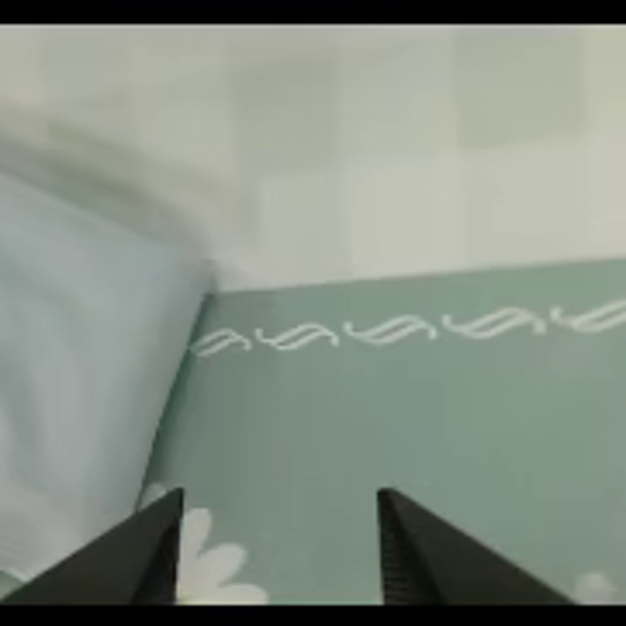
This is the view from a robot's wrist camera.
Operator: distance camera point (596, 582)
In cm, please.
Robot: The camera is 27.3 centimetres from point (596, 582).
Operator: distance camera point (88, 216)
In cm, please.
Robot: The camera is 32.2 centimetres from point (88, 216).
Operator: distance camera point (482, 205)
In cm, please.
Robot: The camera is 27.1 centimetres from point (482, 205).
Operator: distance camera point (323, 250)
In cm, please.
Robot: The camera is 29.2 centimetres from point (323, 250).
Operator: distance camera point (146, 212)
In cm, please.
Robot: The camera is 31.3 centimetres from point (146, 212).
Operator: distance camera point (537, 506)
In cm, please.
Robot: The camera is 27.7 centimetres from point (537, 506).
